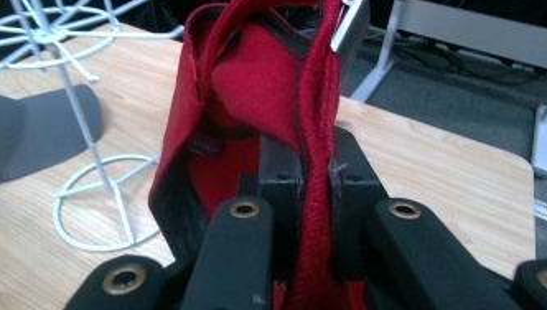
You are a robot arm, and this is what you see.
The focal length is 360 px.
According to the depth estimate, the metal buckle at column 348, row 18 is 105 mm from the camera.
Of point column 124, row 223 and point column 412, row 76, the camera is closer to point column 124, row 223.
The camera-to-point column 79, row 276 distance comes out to 340 mm.
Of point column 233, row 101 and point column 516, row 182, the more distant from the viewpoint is point column 516, row 182.
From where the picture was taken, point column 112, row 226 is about 381 mm away.
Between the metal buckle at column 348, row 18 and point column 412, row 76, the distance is 1918 mm.
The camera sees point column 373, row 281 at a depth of 72 mm.
